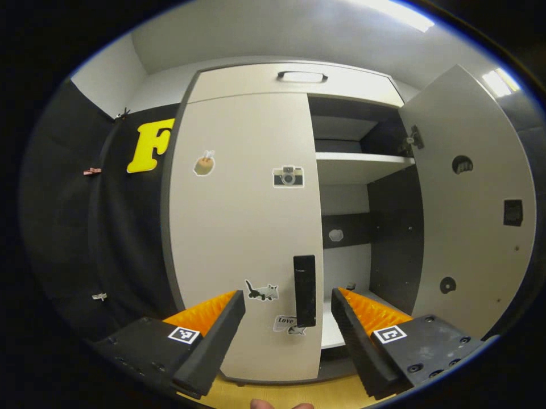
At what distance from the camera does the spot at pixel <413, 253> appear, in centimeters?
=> Maybe 32.6 cm.
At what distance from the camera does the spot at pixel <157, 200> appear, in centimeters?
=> I'd say 67.5 cm.
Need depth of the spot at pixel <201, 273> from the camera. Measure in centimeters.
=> Around 27.5 cm.
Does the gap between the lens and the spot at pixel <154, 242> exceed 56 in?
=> nope
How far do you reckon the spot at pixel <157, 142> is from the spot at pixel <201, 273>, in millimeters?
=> Approximately 752 mm.
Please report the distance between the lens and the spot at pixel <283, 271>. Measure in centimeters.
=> Estimated at 27.2 cm.
